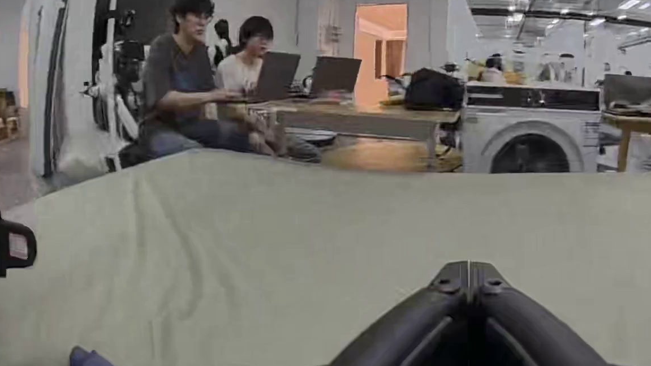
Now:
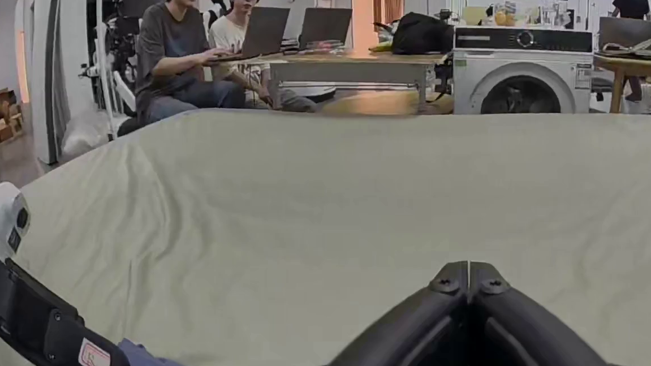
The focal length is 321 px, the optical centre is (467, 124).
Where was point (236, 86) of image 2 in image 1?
[241, 127]
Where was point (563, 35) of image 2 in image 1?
[571, 93]
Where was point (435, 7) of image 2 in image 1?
[438, 57]
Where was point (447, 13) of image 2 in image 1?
[452, 65]
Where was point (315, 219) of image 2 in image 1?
[348, 284]
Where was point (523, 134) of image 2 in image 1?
[540, 195]
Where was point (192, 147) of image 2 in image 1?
[201, 192]
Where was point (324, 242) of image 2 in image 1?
[362, 311]
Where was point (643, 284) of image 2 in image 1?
out of view
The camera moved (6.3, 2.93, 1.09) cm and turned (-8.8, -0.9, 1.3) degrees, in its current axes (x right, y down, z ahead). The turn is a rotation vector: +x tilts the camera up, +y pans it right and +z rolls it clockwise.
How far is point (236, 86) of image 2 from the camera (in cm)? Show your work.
Same point in image 1: (241, 127)
Lens distortion: too large to triangulate
Depth ≈ 141.9 cm
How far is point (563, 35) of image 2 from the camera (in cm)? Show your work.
Same point in image 1: (571, 93)
Lens distortion: small
Corrected for the turn = (571, 93) rotated by (8.8, 0.9, -1.3) degrees = (578, 39)
Parallax in x = 578 − 563 = 15 px
Pixels from centre = 578 − 467 = 111 px
Depth = (focal length × move right − pixels from centre × move ahead) / parallax = (321 × 6.3 − 111 × 1.09) / 15 = (2022.3 − 120.99) / 15 = 1901.31 / 15 = 126.8 cm
